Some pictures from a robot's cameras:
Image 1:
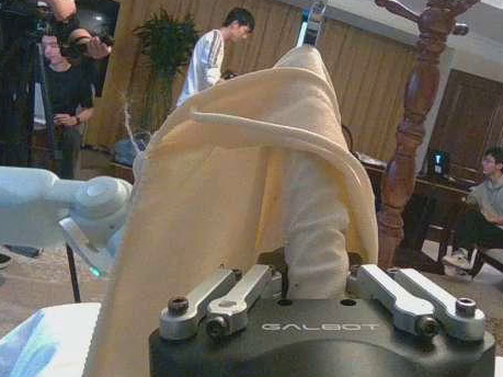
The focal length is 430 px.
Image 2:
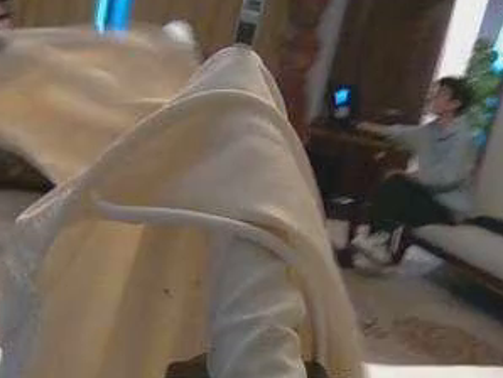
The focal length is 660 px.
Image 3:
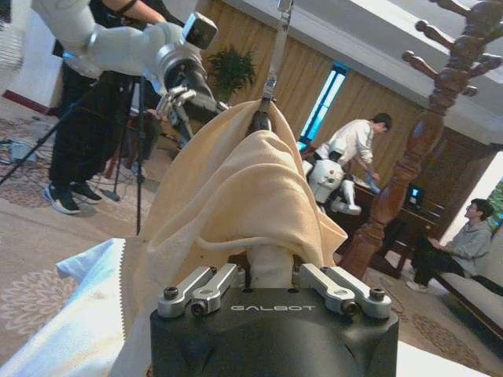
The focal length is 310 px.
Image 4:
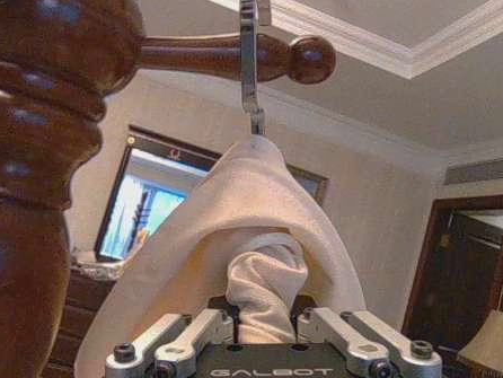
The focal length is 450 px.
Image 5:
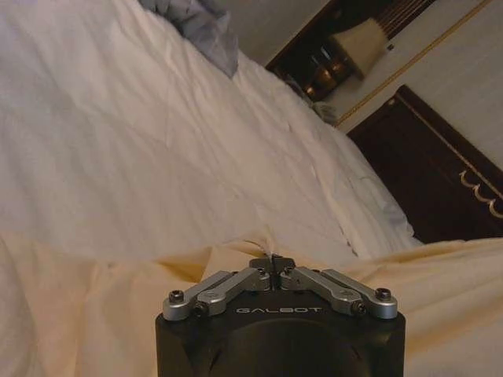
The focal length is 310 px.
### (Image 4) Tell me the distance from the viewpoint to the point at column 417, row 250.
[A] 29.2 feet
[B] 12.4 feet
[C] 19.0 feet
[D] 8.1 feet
[B] 12.4 feet

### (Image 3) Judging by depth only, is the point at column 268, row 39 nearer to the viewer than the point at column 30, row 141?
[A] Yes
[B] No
[B] No

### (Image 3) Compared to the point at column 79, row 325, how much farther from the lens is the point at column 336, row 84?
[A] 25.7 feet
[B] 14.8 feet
[B] 14.8 feet

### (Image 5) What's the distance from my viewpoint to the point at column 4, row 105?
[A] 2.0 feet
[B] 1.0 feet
[B] 1.0 feet

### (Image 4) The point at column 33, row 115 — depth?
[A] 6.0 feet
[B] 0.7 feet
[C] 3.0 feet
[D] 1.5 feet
[B] 0.7 feet

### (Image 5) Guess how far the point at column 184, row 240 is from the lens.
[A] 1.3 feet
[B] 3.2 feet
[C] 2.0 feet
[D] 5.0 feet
[A] 1.3 feet

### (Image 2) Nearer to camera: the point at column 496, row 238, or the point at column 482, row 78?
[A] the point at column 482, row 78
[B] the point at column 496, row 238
[B] the point at column 496, row 238

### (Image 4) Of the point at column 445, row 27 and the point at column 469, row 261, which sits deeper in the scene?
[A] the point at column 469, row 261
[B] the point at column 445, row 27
[A] the point at column 469, row 261

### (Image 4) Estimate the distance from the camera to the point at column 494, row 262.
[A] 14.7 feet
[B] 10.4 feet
[B] 10.4 feet

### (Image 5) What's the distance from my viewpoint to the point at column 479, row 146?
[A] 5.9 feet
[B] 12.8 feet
[A] 5.9 feet

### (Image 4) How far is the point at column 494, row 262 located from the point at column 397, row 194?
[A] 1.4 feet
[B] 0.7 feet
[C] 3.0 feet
[C] 3.0 feet

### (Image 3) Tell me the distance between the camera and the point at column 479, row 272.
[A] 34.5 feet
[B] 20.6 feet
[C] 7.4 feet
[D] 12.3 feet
[D] 12.3 feet

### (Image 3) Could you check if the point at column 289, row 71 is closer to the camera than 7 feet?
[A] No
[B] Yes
[A] No

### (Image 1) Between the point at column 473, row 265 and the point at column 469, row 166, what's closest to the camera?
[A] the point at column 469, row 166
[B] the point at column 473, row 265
[B] the point at column 473, row 265

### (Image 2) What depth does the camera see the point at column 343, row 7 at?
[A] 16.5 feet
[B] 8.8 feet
[A] 16.5 feet

